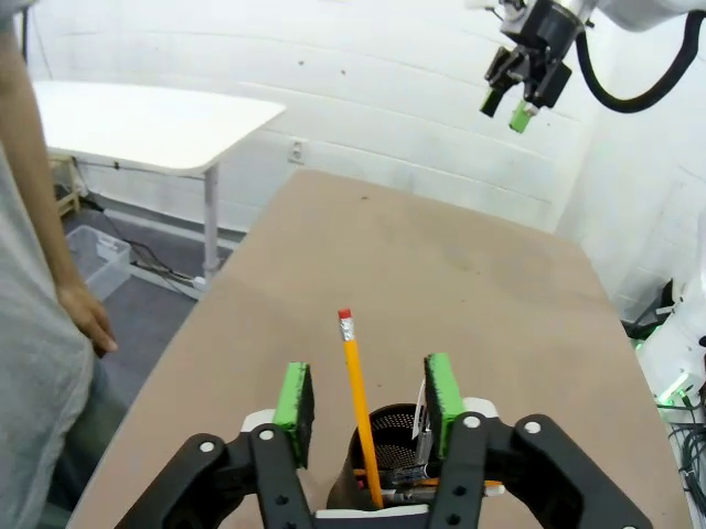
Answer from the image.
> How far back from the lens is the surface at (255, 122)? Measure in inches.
36.9
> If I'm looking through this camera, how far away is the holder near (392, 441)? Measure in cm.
25.2
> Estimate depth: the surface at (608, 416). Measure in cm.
38.0
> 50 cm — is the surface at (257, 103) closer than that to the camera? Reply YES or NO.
NO.
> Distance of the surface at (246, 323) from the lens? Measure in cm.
40.7
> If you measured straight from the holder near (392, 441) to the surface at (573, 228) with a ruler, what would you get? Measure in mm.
1690
